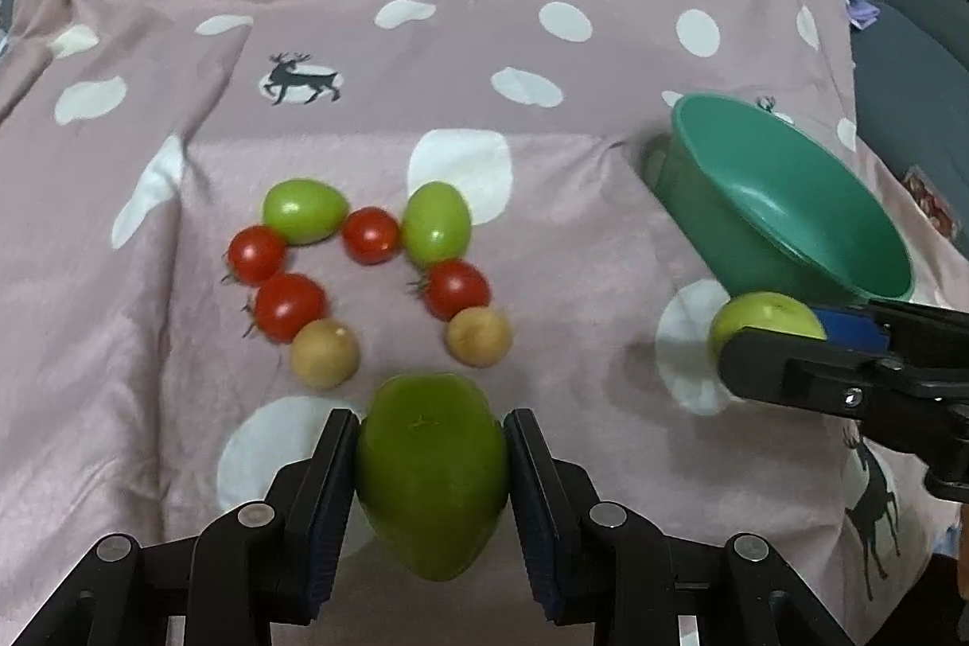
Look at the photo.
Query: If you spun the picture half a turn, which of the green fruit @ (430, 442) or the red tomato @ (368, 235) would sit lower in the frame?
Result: The red tomato
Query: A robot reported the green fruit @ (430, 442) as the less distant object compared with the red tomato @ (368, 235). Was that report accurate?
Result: Yes
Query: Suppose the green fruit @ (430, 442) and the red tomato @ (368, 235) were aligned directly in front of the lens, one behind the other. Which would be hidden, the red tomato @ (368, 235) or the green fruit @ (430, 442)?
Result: The red tomato
